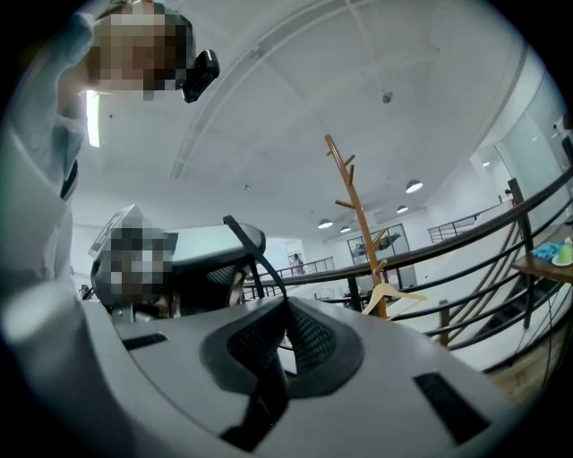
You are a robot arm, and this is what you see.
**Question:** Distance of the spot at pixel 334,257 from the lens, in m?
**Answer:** Approximately 5.90 meters

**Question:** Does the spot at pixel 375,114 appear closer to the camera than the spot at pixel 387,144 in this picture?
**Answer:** Yes

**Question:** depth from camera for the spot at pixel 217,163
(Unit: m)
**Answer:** Approximately 2.56 meters

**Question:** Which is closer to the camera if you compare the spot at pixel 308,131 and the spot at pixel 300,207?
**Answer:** The spot at pixel 308,131

